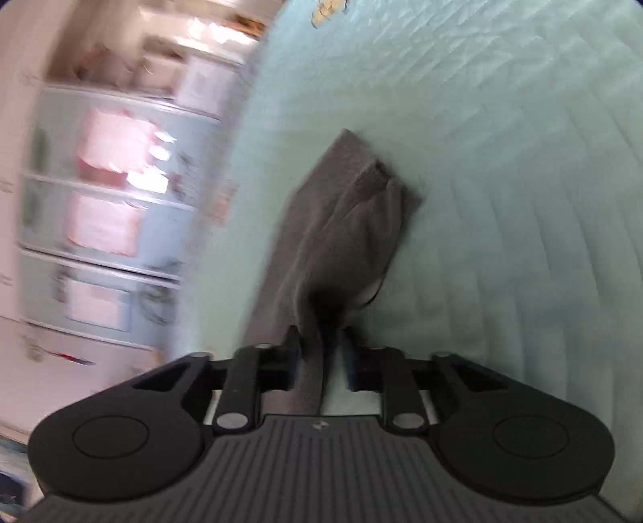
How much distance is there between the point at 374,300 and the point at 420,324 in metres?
0.03

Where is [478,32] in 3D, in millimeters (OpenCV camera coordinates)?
(118, -173, 152)

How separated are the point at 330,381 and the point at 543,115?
191mm

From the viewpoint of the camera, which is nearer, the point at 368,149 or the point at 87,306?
the point at 368,149

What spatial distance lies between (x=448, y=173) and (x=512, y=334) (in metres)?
0.10

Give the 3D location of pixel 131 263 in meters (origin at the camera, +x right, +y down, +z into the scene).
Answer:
(-1.596, 0.002, 2.166)

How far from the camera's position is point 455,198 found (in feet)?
0.49

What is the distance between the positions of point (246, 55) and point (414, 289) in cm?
239.6

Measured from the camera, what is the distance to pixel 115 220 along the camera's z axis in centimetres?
197.9

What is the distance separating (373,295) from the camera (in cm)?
16.6

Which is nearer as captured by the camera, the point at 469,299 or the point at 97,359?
the point at 469,299

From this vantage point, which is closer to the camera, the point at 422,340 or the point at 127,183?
the point at 422,340

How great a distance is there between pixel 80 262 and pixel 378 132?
271.0cm

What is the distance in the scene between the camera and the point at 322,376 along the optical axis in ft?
0.54

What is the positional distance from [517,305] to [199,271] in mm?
750

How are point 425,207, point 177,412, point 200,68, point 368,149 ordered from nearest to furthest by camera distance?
point 177,412, point 425,207, point 368,149, point 200,68

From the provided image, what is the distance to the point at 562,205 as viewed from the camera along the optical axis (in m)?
0.10

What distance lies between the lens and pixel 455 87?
166mm

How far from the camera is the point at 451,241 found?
148mm

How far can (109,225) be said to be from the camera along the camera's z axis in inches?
77.60

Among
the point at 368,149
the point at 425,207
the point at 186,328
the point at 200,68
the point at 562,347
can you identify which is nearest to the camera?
the point at 562,347

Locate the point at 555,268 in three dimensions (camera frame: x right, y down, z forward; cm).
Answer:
(9.8, 0.2, 9.7)

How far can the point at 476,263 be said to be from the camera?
0.433 ft
